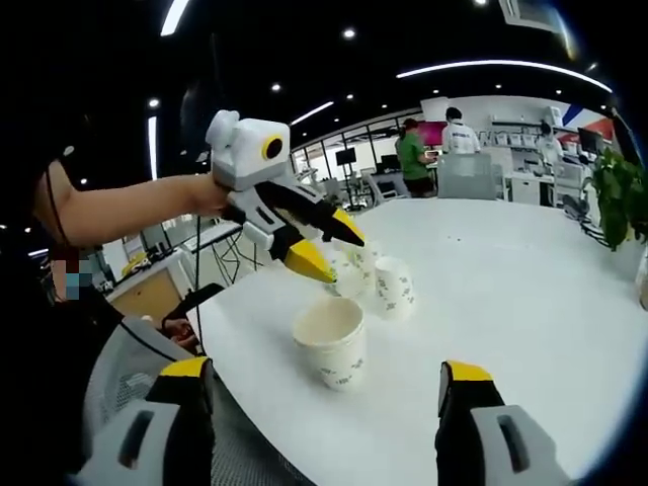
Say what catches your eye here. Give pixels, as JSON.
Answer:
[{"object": "white counter", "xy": [527, 284]}]

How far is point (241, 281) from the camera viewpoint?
1.980 ft

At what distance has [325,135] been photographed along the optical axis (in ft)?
15.92

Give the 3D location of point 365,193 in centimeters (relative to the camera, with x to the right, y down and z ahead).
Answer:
(89.4, -148.1, 456.8)

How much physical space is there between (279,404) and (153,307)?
184.6 cm

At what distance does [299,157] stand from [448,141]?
14.087ft

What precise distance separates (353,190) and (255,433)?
492.8 cm

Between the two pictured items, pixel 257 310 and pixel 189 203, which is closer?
pixel 189 203

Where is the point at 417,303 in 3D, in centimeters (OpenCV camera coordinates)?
(15.5, 7.3, 32.9)

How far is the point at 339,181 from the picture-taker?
4.98m

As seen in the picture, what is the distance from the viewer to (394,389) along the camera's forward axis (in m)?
0.20

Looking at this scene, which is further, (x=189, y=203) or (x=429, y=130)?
(x=429, y=130)

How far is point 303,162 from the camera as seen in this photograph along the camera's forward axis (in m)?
5.16

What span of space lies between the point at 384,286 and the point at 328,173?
5.40 metres

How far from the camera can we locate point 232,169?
17.5cm

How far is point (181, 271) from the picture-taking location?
171.6 centimetres

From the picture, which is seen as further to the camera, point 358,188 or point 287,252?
point 358,188

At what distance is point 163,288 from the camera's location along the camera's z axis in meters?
1.49
